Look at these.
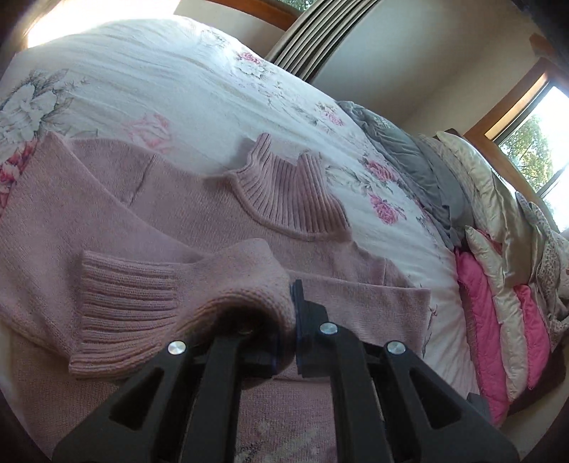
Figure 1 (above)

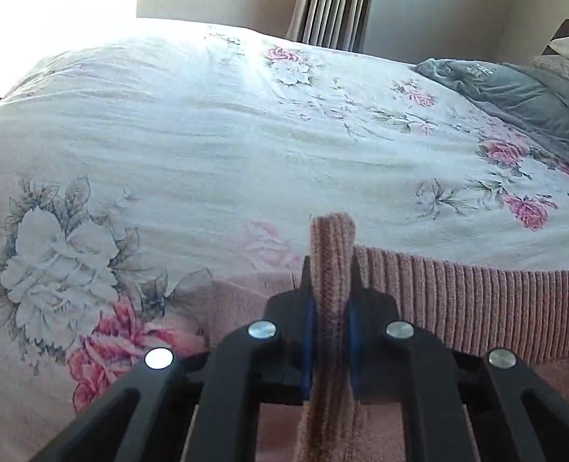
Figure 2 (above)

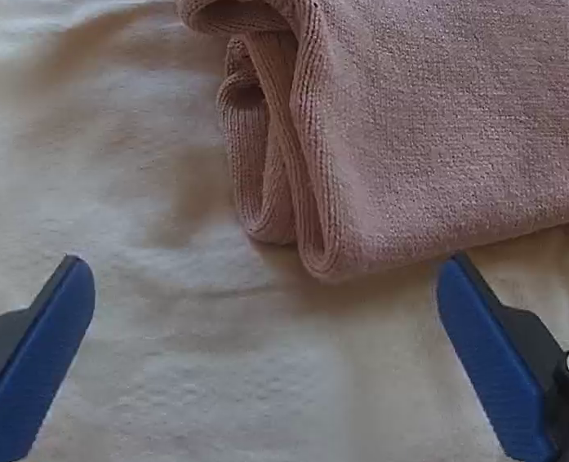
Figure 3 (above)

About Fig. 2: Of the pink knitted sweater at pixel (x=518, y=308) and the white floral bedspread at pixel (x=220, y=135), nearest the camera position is the pink knitted sweater.
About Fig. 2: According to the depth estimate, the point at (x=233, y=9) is 137.7 centimetres from the camera.
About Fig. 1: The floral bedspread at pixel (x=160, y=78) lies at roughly 23.6 centimetres from the camera.
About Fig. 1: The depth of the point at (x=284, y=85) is 64.7 centimetres.
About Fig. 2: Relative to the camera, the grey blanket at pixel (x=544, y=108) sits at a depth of 70.4 centimetres.
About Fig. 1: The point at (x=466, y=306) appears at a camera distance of 52.2 centimetres.
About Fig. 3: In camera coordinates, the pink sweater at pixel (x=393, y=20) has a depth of 20.9 centimetres.
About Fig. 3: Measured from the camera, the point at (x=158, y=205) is 18.6 centimetres away.
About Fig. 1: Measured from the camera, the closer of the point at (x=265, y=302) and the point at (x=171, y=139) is the point at (x=265, y=302).
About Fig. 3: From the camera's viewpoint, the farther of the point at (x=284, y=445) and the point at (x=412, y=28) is the point at (x=412, y=28).
